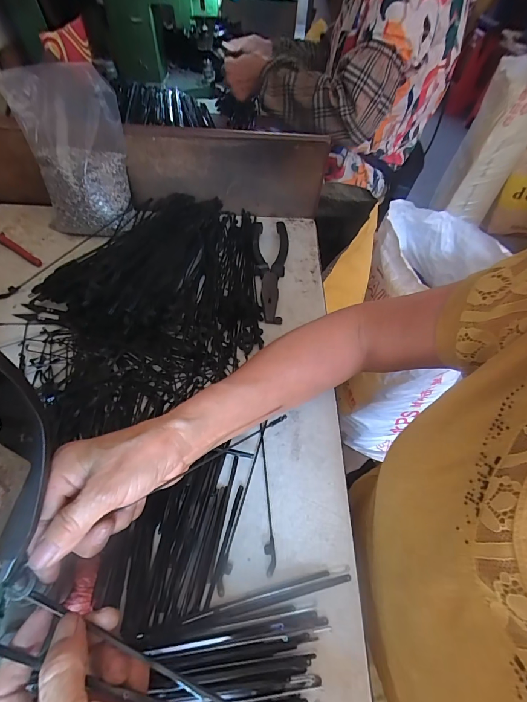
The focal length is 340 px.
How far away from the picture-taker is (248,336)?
407mm

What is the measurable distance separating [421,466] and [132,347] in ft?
0.994

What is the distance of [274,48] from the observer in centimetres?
87.3

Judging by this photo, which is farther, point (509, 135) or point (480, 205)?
point (480, 205)

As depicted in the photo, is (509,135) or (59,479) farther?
(509,135)

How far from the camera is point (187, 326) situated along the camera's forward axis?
40.6 cm

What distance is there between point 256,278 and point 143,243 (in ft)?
0.494

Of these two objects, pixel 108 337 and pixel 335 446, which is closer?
pixel 335 446

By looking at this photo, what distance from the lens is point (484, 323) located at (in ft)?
0.742

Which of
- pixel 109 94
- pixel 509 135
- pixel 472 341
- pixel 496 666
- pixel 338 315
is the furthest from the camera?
pixel 509 135

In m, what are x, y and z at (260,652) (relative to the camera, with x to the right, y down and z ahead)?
(-0.002, 0.210, 0.238)

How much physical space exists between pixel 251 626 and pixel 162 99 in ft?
3.162

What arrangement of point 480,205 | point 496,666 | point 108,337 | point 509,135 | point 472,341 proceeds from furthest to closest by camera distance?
point 480,205, point 509,135, point 108,337, point 472,341, point 496,666

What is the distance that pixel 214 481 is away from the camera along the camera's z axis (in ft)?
1.003

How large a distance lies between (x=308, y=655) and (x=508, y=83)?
181.0 centimetres

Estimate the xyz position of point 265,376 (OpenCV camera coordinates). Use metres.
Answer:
(0.001, 0.021, 0.286)

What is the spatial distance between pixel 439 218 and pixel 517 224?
4.546 ft

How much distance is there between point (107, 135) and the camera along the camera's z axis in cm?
47.1

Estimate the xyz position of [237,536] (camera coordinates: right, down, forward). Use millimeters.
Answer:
(-21, 154, 284)

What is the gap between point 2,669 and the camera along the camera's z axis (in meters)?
0.181

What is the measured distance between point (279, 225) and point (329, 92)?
339mm

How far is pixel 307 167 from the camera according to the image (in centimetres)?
49.5

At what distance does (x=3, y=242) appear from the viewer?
0.488 metres
